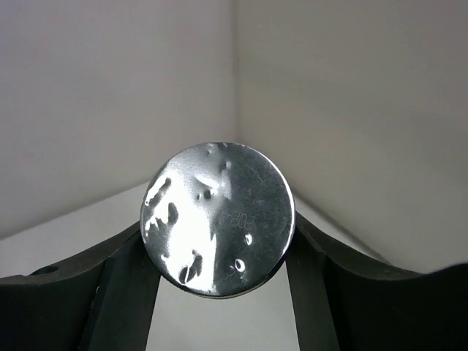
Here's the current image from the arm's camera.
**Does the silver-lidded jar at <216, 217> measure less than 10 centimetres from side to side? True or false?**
true

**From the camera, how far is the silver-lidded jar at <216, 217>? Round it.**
Approximately 4 inches.

